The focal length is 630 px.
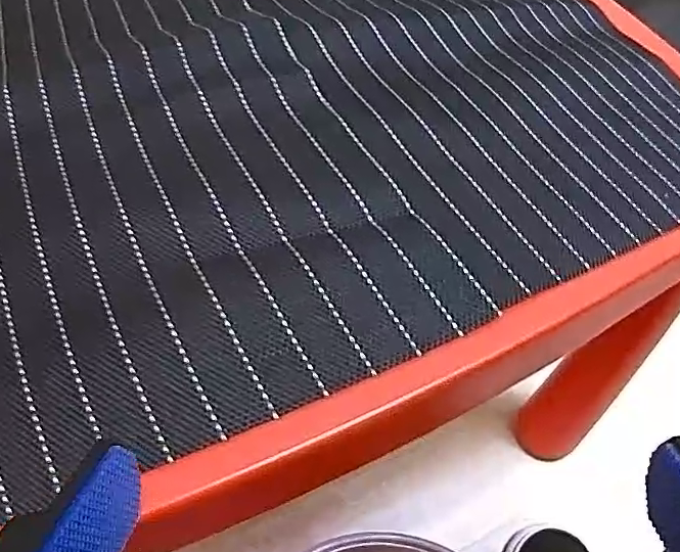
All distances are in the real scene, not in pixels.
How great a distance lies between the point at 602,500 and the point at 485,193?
56.8 centimetres

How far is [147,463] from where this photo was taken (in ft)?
0.653

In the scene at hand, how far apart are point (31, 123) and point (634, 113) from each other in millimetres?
365

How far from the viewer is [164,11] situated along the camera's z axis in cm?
37.4

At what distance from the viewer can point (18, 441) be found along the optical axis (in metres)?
0.196

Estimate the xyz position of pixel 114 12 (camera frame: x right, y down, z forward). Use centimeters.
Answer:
(-15.1, -17.1, 36.9)

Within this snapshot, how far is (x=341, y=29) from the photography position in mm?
373

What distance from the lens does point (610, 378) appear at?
59.5 cm

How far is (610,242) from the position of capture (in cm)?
29.3

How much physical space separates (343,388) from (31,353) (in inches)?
4.71

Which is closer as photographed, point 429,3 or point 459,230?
point 459,230

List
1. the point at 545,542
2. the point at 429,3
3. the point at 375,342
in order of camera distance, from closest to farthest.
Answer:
the point at 375,342 → the point at 429,3 → the point at 545,542

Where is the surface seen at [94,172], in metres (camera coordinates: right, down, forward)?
(-0.116, -0.048, 0.278)

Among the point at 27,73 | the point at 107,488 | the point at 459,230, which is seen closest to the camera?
the point at 107,488

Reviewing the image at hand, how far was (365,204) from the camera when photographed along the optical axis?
0.286 m

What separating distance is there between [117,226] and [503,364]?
175mm

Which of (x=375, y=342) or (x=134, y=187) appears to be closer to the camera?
(x=375, y=342)

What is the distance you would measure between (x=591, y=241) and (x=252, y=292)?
0.543 ft

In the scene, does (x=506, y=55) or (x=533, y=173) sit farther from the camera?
(x=506, y=55)

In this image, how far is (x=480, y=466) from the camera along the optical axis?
71.3cm

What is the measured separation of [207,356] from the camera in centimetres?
22.8

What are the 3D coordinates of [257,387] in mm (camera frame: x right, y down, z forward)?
(-30, 40, 222)

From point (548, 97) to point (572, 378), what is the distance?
36.2 cm
